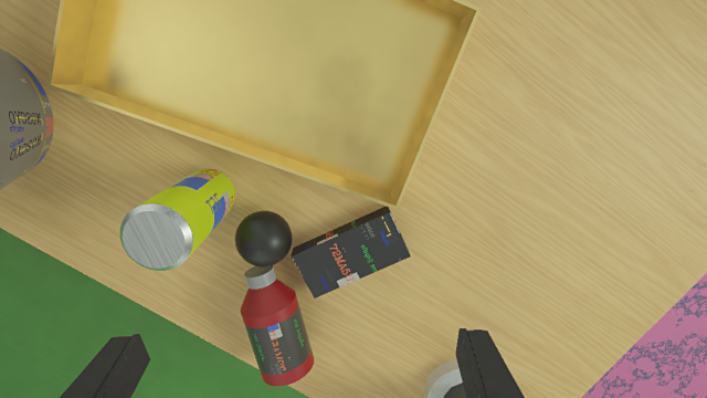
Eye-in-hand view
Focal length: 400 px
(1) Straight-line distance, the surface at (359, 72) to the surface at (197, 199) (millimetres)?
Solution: approx. 192 mm
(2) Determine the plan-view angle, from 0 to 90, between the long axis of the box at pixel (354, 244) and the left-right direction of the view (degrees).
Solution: approx. 25°
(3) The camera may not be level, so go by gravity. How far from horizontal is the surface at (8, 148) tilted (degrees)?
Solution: approx. 82°
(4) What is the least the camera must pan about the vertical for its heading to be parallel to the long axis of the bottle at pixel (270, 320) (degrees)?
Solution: approx. 7°
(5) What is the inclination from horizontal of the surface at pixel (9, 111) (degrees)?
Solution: approx. 82°
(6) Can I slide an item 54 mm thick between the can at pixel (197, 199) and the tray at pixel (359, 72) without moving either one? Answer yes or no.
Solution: no
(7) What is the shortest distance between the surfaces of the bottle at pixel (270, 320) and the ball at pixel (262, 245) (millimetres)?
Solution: approx. 4 mm
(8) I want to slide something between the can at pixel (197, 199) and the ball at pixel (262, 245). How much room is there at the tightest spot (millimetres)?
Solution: approx. 16 mm
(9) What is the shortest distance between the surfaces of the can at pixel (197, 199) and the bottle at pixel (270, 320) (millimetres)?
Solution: approx. 60 mm
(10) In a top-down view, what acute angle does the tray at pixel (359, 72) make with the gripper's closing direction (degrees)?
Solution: approx. 22°
